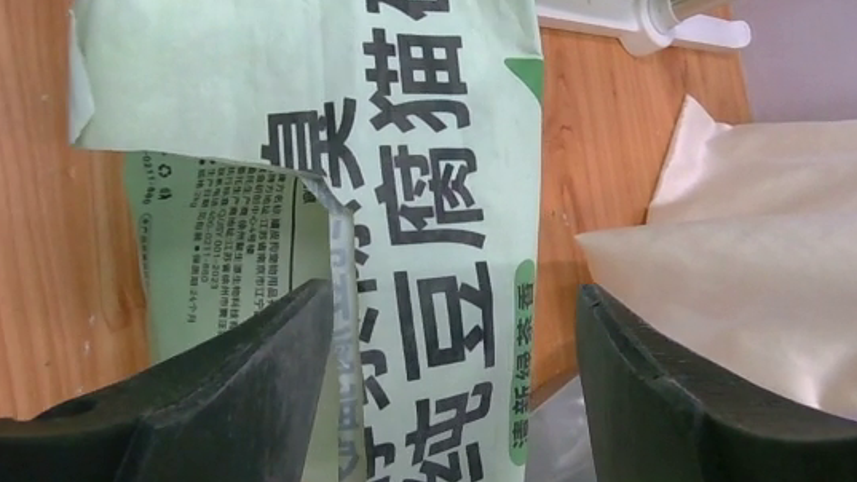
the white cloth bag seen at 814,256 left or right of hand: right
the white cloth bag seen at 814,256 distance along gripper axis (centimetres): 9.8
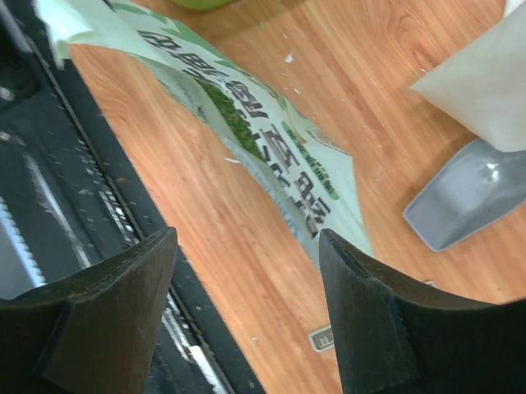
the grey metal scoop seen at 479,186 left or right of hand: right
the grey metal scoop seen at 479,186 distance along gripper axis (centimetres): 15.5
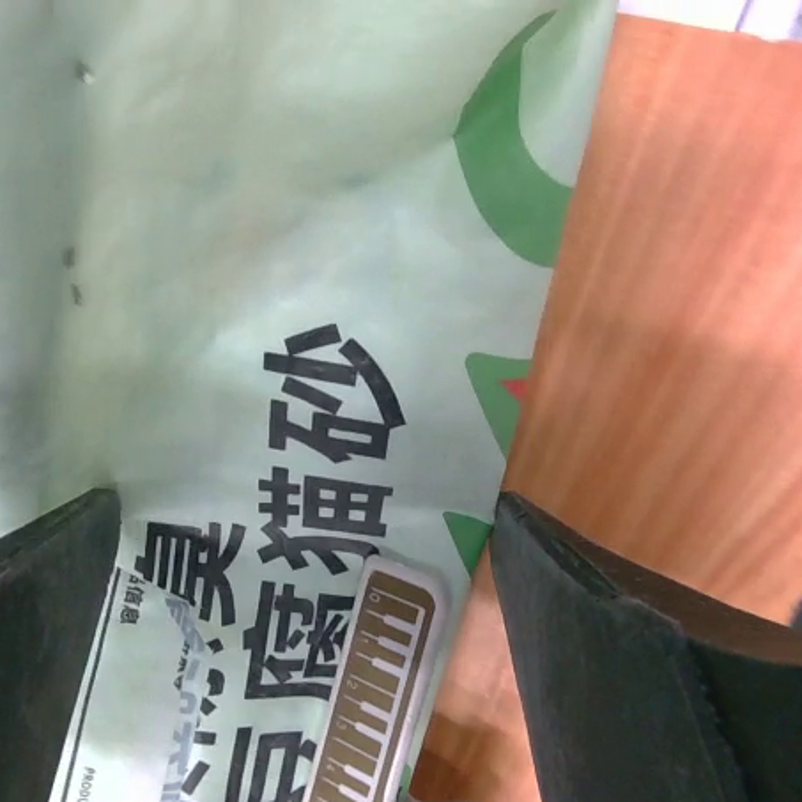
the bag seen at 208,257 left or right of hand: left
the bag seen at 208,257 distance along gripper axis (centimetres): 3.0
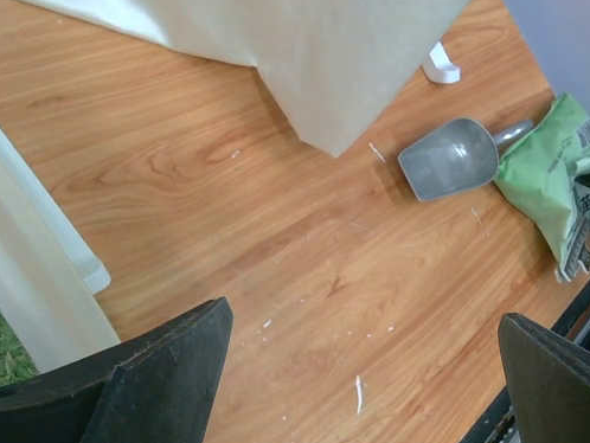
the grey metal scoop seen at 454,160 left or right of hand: right
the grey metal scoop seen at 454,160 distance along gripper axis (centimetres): 33.2
